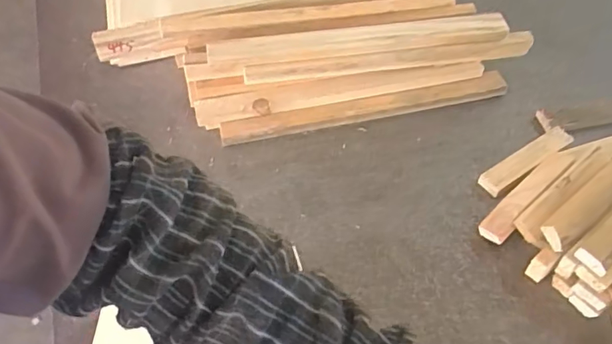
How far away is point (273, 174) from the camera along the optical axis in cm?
70.5

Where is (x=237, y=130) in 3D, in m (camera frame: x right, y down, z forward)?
(-0.100, -0.061, 0.745)

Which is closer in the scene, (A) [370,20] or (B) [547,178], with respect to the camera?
(B) [547,178]

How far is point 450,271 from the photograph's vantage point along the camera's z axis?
618 mm

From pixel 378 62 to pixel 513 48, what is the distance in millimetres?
220

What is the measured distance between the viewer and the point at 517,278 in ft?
2.010

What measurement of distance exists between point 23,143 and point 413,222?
50.6cm

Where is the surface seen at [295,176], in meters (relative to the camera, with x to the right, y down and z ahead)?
(-0.015, 0.006, 0.706)

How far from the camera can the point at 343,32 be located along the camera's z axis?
0.728m

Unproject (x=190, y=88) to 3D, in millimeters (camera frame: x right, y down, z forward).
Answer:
(-169, -122, 745)

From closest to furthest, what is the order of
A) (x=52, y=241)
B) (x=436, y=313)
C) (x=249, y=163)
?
(x=52, y=241) < (x=436, y=313) < (x=249, y=163)

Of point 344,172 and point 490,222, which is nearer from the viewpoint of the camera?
point 490,222

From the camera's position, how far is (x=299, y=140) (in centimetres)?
74.6

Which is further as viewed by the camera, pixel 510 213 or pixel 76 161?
pixel 510 213

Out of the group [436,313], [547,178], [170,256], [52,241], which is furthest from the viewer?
[547,178]

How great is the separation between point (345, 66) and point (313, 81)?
5.1 cm

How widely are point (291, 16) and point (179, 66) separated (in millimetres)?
231

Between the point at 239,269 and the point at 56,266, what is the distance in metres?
0.095

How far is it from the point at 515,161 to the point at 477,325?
240 millimetres

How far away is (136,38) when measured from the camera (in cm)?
72.2

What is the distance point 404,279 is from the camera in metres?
0.612

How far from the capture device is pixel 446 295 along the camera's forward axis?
0.600 m

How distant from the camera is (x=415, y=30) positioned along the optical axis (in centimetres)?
74.5
